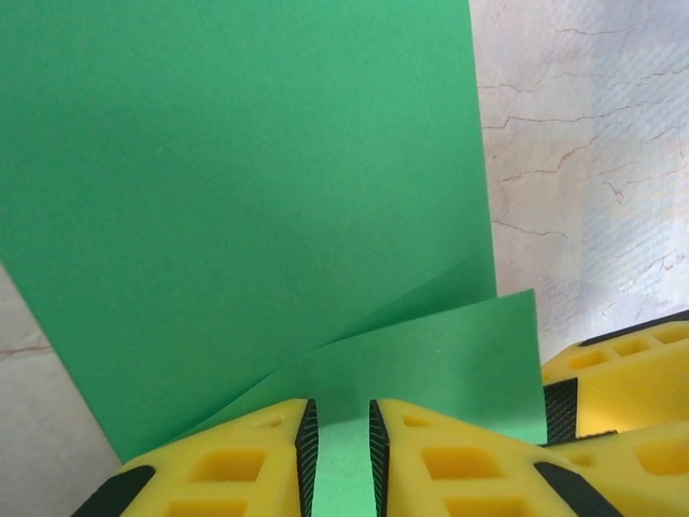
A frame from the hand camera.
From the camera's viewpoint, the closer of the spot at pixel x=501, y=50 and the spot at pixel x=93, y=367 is the spot at pixel x=93, y=367.
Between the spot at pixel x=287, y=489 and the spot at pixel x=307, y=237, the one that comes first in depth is the spot at pixel x=287, y=489.
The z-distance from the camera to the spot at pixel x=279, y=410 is 8.1cm.
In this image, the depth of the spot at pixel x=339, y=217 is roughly 9.0cm.
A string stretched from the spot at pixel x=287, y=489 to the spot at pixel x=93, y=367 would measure 3.6cm.
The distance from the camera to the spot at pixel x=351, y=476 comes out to 10.3cm.
